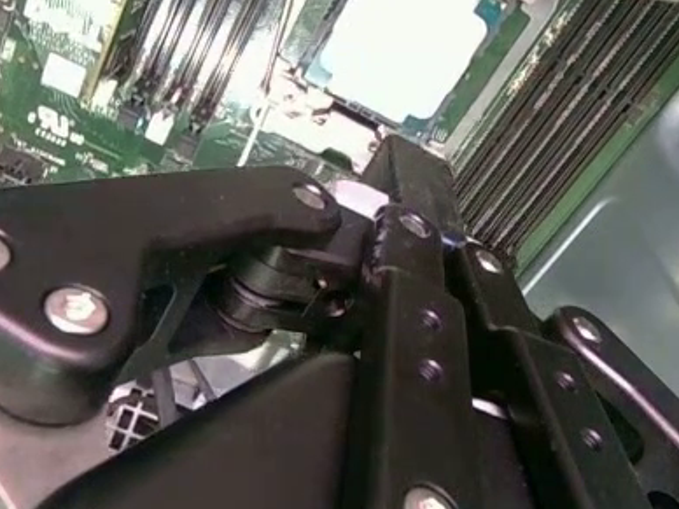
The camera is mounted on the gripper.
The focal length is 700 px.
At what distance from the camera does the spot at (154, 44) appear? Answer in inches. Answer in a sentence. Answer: In camera coordinates, the spot at (154, 44) has a depth of 9.0 in.
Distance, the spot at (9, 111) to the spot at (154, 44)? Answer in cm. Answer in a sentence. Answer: The distance of the spot at (9, 111) from the spot at (154, 44) is about 6.3 cm.
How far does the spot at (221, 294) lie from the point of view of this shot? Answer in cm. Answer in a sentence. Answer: From the lens, the spot at (221, 294) is about 11.3 cm away.
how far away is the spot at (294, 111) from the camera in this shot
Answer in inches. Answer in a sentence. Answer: The camera sees the spot at (294, 111) at a depth of 9.4 in.
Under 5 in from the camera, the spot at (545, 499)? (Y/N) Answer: Y
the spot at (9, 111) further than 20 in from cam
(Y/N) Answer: N
